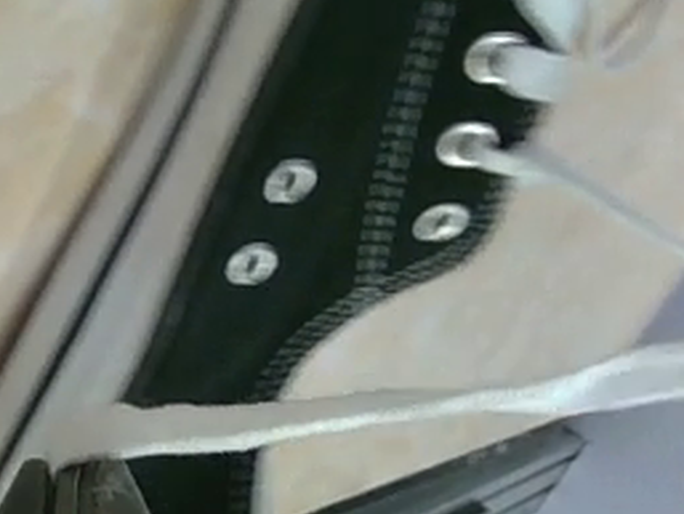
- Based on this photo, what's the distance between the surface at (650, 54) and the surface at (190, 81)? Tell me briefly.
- The real-world distance between the surface at (650, 54) and the surface at (190, 81) is approximately 291 mm.
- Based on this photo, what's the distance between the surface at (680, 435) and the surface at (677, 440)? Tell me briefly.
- The real-world distance between the surface at (680, 435) and the surface at (677, 440) is approximately 4 mm.
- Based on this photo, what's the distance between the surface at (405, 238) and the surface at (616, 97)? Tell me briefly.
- The real-world distance between the surface at (405, 238) and the surface at (616, 97) is approximately 250 mm.
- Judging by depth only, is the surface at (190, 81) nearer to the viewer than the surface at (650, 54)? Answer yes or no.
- Yes
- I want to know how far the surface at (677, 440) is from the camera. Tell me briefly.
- The estimated depth of the surface at (677, 440) from the camera is 907 mm.
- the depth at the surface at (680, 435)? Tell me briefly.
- The surface at (680, 435) sits 908 mm from the camera.
